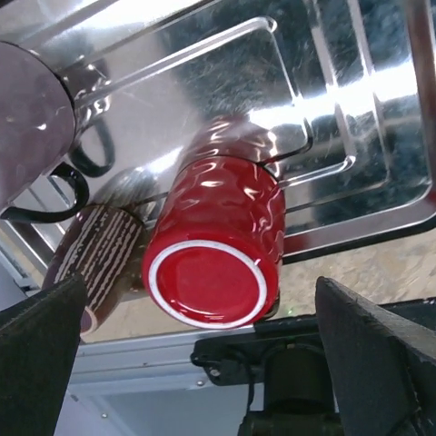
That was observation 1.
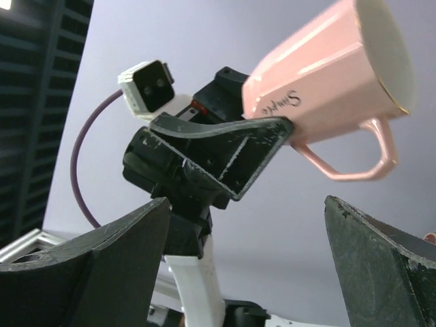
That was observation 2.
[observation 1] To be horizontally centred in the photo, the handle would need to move right.
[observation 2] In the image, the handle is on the right.
